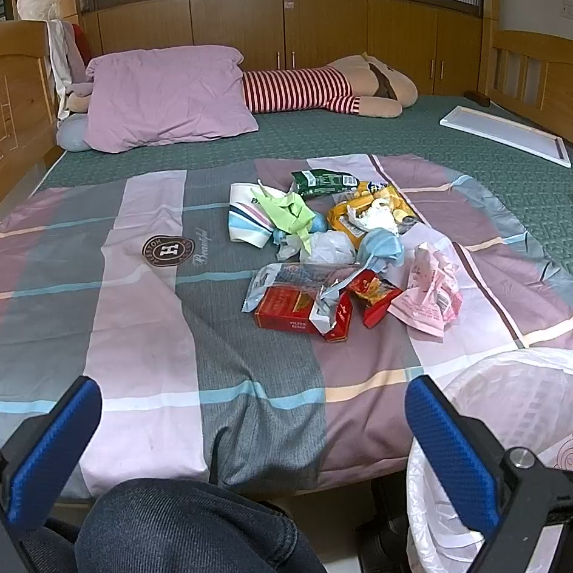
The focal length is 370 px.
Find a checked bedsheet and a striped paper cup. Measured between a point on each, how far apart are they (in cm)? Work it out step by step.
Checked bedsheet: pixel (146, 322), depth: about 44.2 cm
Striped paper cup: pixel (246, 216), depth: about 53.1 cm
Offset across the image: about 18.7 cm
Depth offset = 53.1 - 44.2 = 8.9 cm
Distance = sqrt(offset across the image^2 + depth offset^2) = sqrt(18.7^2 + 8.9^2) = 20.7 cm
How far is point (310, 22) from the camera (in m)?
1.315
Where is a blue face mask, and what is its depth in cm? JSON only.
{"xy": [380, 249], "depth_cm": 43.2}
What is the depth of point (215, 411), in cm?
34.4
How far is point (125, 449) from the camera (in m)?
0.314
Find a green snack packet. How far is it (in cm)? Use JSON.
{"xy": [325, 183], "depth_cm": 63.6}
